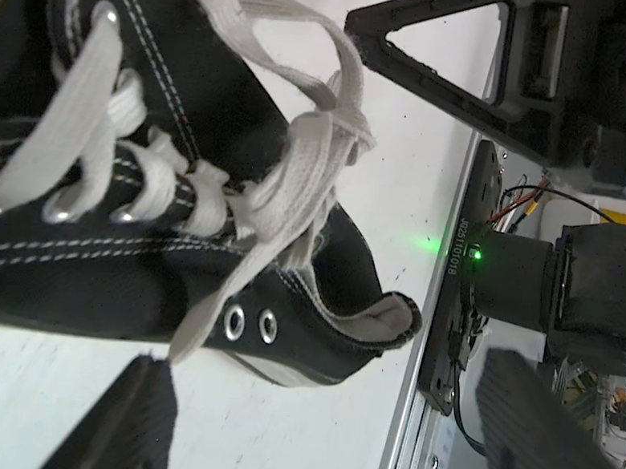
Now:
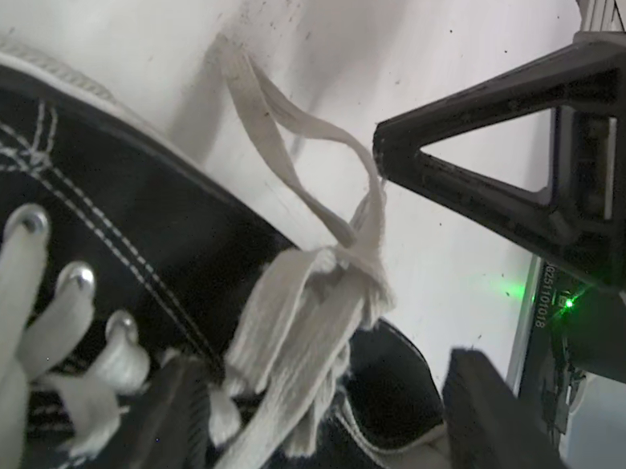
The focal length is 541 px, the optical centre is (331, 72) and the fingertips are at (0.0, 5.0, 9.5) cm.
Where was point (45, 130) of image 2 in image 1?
out of view
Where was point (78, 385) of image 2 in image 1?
[147, 153]
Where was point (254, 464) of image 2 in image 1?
[258, 268]
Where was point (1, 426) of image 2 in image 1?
[96, 159]
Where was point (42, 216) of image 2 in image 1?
[114, 16]
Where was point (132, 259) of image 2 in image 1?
[167, 86]
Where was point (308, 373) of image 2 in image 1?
[309, 199]
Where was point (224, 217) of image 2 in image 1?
[233, 70]
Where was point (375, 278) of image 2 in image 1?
[357, 131]
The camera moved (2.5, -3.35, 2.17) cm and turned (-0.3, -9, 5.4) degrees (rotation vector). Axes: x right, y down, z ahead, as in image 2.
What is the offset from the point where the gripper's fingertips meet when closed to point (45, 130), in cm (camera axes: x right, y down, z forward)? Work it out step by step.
In image 1: out of view, so can't triangulate
Depth by eye: about 10.2 cm
Right of the camera = (x - centre x) * depth / focal length = (45 - 331) * 10.2 / 541 = -5.4 cm
Down from the camera = (y - centre y) * depth / focal length = (130 - 72) * 10.2 / 541 = 1.1 cm
Offset = (right, down, depth) - fingertips = (-5.4, 1.1, 10.2) - (0.0, 5.0, 9.5) = (-5.4, -3.9, 0.7) cm
Is that point where the fingertips would close? no
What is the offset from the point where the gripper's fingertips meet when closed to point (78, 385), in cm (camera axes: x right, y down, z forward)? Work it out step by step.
In image 1: (147, 153)
Lens distortion: small
With the camera's turn undone = (147, 153) rotated by (0.3, 9, -5.4) degrees = (246, 159)
Shift in y = 159 - 385 = -226 px
Pixels from centre = 159 - 72 = 87 px
Depth = (focal length * move down - pixels from centre * move ahead) / shift = (541 * (-3.35) - 87 * 2.17) / (-226) = (-1812.35 - 188.79) / (-226) = -2001.14 / (-226) = 8.9 cm
Right of the camera: about -4.1 cm
Down from the camera: about 4.8 cm
Offset = (right, down, depth) - fingertips = (-4.1, 4.8, 8.9) - (0.0, 5.0, 9.5) = (-4.1, -0.2, -0.6) cm
Is that point where the fingertips would close? maybe
